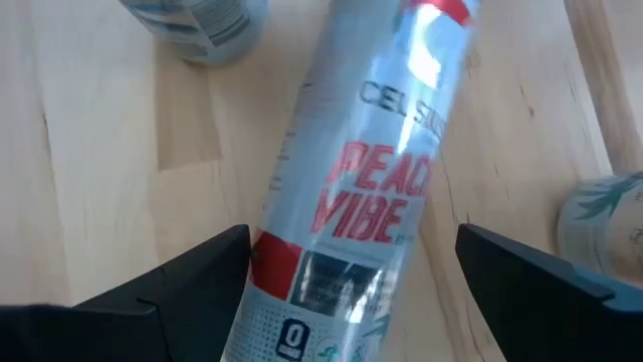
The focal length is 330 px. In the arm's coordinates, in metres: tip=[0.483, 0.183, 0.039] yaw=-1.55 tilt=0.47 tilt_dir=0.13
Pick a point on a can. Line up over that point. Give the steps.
Can: pixel (349, 181)
Spot straight below the gripper: (359, 236)
Gap right in the image ~ -0.004 m
Gap up in the image ~ 0.017 m
Image right, in the arm's axes = (cos(yaw), sin(yaw)) = (cos(-1.55), sin(-1.55)) = (0.021, -1.000)
Image up, in the arm's axes = (-sin(yaw), cos(yaw)) = (1.000, 0.021)
Move = gap right * image right + gap up * image up = -0.004 * (0.021, -1.000) + 0.017 * (1.000, 0.021) = (0.017, 0.004) m
Target = tip + move = (0.483, 0.183) + (0.017, 0.004) = (0.500, 0.187) m
Distance to move = sqrt(0.017**2 + 0.004**2) = 0.017 m
Lined up to begin with (within 0.02 m)? 0.017 < 0.02, so yes
